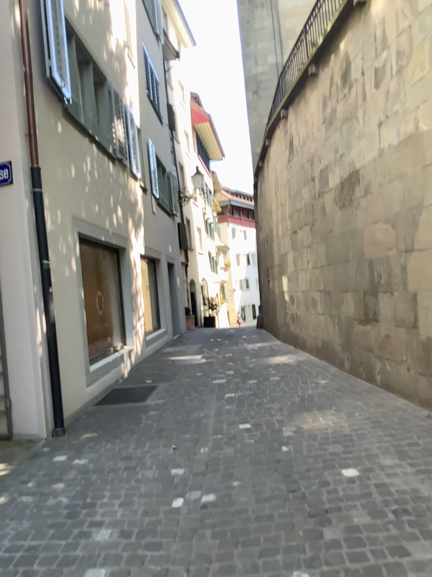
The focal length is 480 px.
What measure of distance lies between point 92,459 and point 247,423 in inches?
54.8

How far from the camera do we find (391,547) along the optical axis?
2.20 m

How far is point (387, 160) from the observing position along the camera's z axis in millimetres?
4562

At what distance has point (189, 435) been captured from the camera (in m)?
4.16

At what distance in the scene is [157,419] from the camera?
474cm

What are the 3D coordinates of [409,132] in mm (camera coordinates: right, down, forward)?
(1657, -1321, 4121)

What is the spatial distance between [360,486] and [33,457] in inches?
101

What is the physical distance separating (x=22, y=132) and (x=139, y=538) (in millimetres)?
3663

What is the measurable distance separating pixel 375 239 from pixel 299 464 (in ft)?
8.23

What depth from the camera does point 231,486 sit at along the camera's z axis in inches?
119

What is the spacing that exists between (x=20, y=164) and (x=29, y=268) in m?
0.96

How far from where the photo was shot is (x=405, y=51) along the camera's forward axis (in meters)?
4.18

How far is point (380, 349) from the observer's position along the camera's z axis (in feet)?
16.2

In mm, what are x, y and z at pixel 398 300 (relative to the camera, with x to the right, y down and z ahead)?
(1705, 122, 4504)

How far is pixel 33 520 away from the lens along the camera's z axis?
2.76 m

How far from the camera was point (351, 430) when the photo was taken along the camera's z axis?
12.6ft

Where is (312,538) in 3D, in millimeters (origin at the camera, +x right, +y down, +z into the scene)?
(470, 1232, 2348)

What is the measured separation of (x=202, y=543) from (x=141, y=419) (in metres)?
2.44

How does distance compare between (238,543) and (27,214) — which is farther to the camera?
(27,214)
